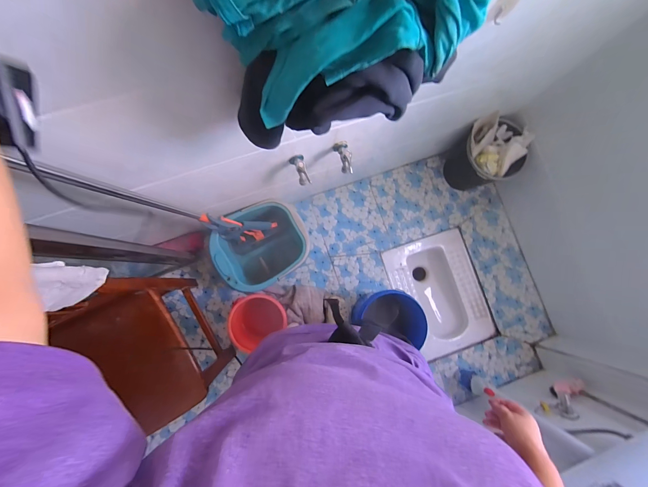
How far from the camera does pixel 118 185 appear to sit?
0.638 metres

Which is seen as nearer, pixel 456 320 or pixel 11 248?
pixel 11 248

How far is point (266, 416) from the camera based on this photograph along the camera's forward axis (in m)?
0.188

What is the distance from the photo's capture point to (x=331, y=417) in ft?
0.650

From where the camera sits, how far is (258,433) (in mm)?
180

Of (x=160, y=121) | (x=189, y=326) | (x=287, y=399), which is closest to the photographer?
(x=287, y=399)

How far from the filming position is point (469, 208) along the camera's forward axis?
1.410 meters

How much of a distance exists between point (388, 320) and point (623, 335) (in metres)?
1.100

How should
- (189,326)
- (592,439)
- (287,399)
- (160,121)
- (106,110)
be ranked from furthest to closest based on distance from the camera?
1. (189,326)
2. (592,439)
3. (160,121)
4. (106,110)
5. (287,399)

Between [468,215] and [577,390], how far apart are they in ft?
2.607

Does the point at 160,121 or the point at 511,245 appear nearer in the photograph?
the point at 160,121

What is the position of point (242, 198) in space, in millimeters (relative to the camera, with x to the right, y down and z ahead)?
(-310, -171, 1072)

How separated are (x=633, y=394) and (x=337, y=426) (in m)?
1.959

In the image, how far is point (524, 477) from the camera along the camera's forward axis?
20.0cm

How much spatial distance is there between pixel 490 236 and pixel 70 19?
1577 millimetres

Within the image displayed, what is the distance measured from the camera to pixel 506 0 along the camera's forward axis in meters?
0.507

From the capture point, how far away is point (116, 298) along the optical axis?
0.816m

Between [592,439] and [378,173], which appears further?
[378,173]

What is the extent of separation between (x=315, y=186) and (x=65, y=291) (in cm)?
96.3

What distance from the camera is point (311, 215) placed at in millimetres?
1316

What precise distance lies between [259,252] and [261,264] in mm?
58

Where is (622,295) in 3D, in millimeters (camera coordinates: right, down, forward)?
(1286, 225, 1216)

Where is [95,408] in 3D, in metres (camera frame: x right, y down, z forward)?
(-0.140, 0.101, 0.173)
